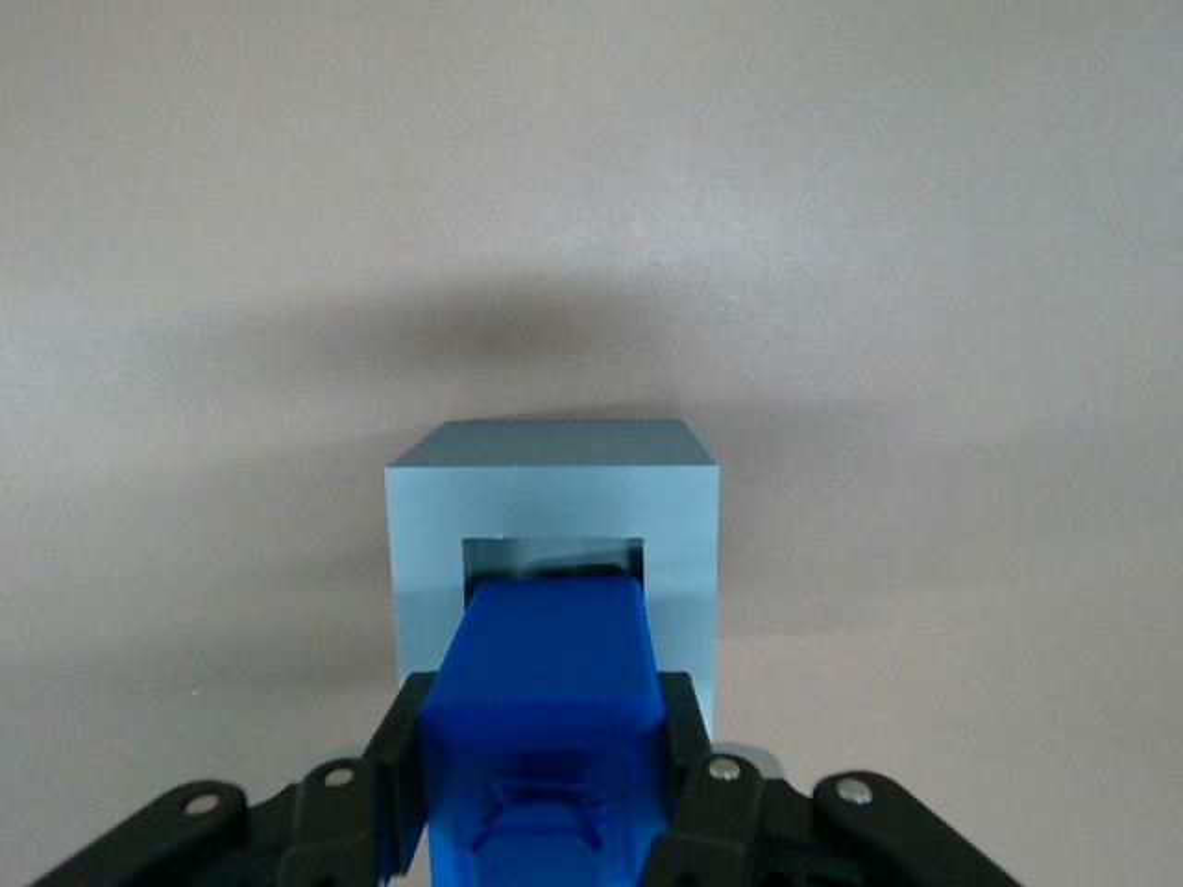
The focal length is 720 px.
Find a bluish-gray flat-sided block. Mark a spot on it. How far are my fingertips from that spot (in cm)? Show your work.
Where the fingertips would meet: pixel (555, 689), depth ~ 15.5 cm
Bluish-gray flat-sided block: pixel (503, 499), depth ~ 19.1 cm
Forward = object depth - fingertip depth = 19.1 - 15.5 = 3.6 cm
Right of the fingertips ~ -1.6 cm
Down from the fingertips ~ -3.8 cm
Distance = sqrt(forward**2 + right**2 + down**2) = sqrt(3.6**2 + (-1.6)**2 + (-3.8)**2) = 5.5 cm
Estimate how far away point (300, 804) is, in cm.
9.9
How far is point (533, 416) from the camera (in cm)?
27.0
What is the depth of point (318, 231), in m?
0.257
